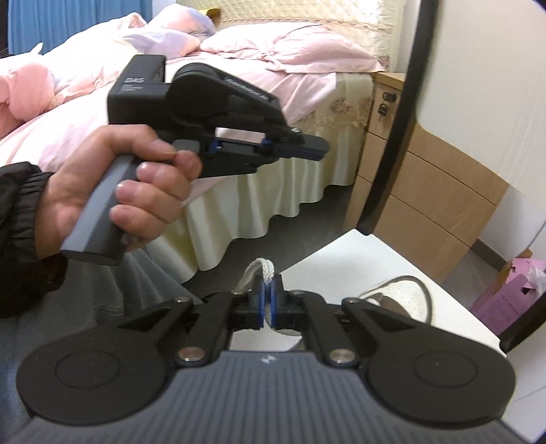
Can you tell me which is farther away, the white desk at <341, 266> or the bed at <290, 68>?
the bed

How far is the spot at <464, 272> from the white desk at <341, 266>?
~85.3 centimeters

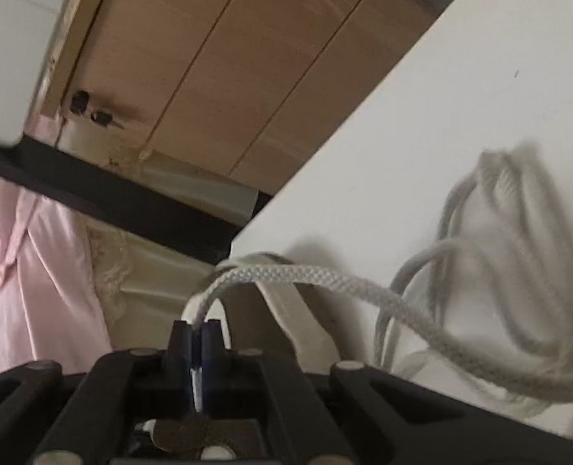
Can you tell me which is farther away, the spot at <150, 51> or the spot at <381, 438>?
the spot at <150, 51>

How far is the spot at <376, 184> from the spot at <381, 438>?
~18.6 centimeters

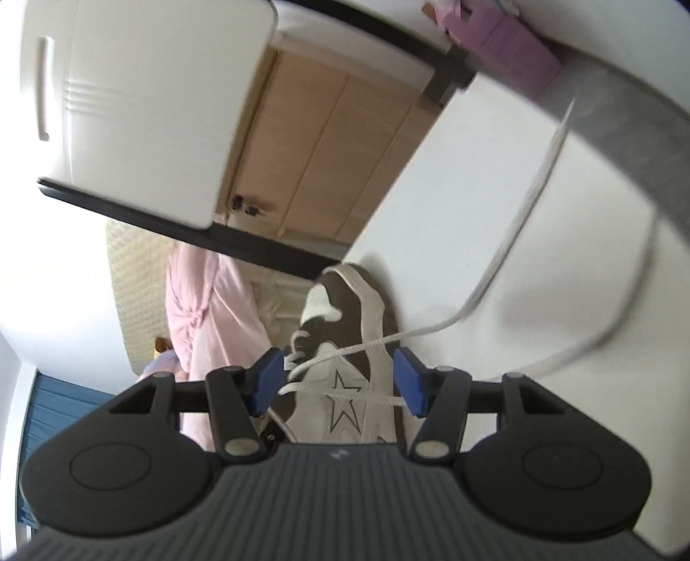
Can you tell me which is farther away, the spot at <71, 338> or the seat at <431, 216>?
the spot at <71, 338>

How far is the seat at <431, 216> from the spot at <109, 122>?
~36.6 centimeters

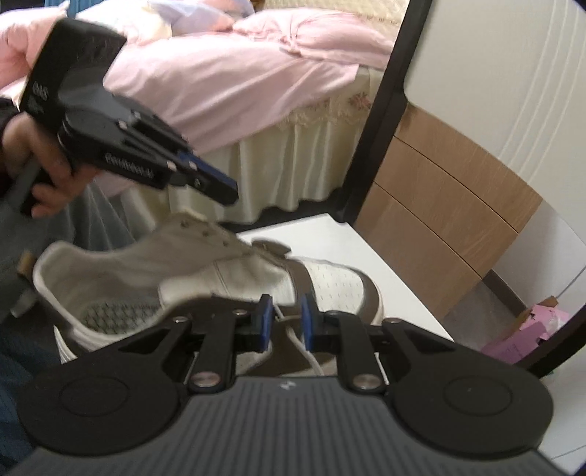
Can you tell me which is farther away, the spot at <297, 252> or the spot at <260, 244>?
the spot at <297, 252>

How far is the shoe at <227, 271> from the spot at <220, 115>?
~38.4 centimeters

